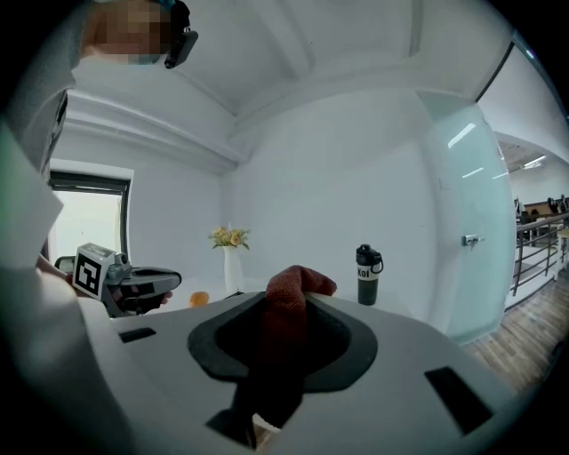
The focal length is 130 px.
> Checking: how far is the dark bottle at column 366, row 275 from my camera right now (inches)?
15.5 inches
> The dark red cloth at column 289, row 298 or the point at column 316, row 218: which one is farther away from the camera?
The point at column 316, row 218
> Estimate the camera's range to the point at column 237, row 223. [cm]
156.0 centimeters
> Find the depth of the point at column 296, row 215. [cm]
120.1 centimeters
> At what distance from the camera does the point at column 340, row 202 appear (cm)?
101.5 centimeters
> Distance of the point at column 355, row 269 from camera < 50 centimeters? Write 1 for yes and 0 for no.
0
